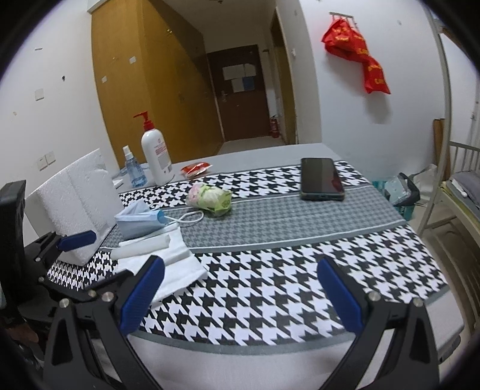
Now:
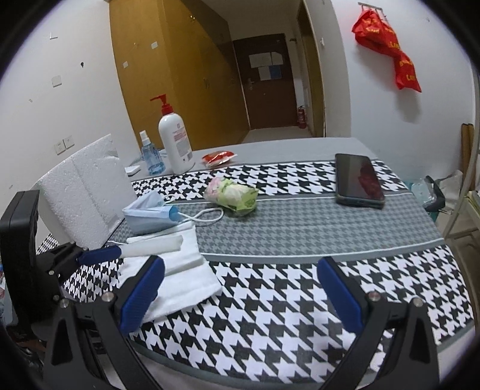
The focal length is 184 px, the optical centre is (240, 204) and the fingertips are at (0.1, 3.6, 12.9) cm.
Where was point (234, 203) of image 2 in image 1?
[212, 204]
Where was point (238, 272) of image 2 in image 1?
[219, 260]
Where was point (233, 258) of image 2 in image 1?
[215, 249]
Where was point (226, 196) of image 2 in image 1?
[205, 199]
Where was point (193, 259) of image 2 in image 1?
[180, 252]
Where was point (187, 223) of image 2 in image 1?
[173, 225]
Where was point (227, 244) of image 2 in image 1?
[208, 238]
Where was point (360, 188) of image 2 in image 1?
[322, 185]
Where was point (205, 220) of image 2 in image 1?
[188, 221]
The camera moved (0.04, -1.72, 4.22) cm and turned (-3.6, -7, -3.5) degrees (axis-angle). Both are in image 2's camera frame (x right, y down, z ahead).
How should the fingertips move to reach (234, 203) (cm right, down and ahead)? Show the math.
Match in image 1: (212, 204)
Lens distortion: too large to triangulate
Depth by eye ≈ 23.9 cm
Right of the camera = (x - centre x) · depth / focal length = (234 - 240) · 23.9 / 184 = -0.8 cm
Down from the camera = (y - centre y) · depth / focal length = (203 - 204) · 23.9 / 184 = -0.1 cm
From the fingertips = (right, down, depth) - fingertips = (-0.8, -0.1, 23.9) - (0.1, 3.6, 12.9) = (-0.9, -3.7, 11.0) cm
Would the fingertips close on that exact spot? no
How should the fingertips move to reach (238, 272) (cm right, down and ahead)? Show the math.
Match in image 1: (219, 260)
Lens distortion: too large to triangulate
Depth by eye ≈ 18.0 cm
Right of the camera ≈ -0.2 cm
Down from the camera ≈ 7.0 cm
From the fingertips = (right, down, depth) - fingertips = (-0.2, 7.0, 18.0) - (0.1, 3.6, 12.9) = (-0.3, 3.4, 5.1) cm
Would the fingertips close on that exact spot? no
